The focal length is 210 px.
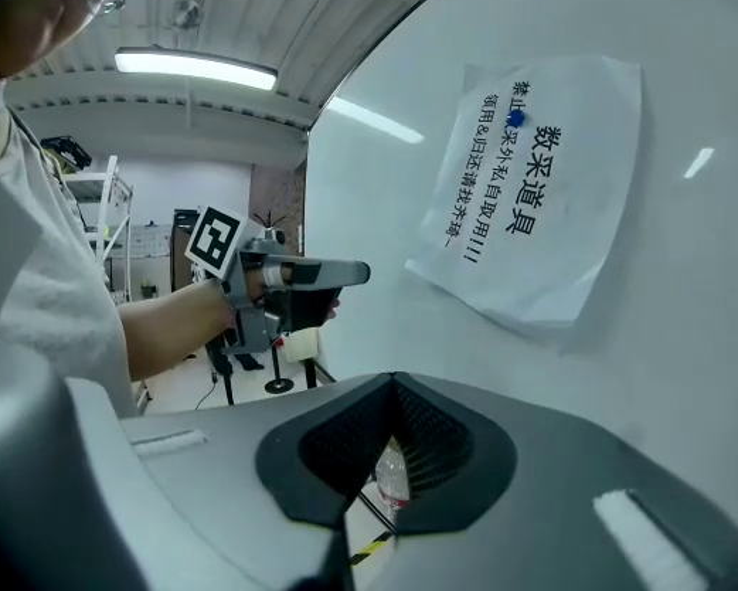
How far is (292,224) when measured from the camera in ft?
8.047

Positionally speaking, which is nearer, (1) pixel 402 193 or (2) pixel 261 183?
(1) pixel 402 193

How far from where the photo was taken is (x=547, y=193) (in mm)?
138

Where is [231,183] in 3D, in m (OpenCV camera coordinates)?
(-3.809, -2.896, 4.929)

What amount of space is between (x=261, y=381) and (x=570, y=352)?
2473mm

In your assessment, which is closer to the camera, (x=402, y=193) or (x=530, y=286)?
(x=530, y=286)

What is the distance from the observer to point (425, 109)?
237mm

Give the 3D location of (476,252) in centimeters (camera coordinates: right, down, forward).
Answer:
(11.5, -4.5, 20.8)

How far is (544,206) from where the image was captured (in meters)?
0.143

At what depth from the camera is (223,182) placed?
15.740 feet

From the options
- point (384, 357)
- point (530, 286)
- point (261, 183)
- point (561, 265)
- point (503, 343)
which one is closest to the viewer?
point (561, 265)

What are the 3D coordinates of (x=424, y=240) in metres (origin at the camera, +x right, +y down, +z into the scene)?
(0.072, -0.073, 0.270)

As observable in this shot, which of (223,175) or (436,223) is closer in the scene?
(436,223)

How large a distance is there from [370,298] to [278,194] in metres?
3.291

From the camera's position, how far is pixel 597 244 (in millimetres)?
111

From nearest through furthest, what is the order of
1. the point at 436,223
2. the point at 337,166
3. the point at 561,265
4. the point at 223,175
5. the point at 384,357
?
1. the point at 561,265
2. the point at 436,223
3. the point at 384,357
4. the point at 337,166
5. the point at 223,175

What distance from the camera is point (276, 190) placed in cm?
304.4

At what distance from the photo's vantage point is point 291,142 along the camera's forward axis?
2.094 metres

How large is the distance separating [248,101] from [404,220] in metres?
2.468

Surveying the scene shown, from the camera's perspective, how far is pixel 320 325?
282 millimetres

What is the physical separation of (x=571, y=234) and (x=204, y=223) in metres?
0.356

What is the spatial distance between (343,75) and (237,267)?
219.4cm

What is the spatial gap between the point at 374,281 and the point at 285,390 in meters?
1.936
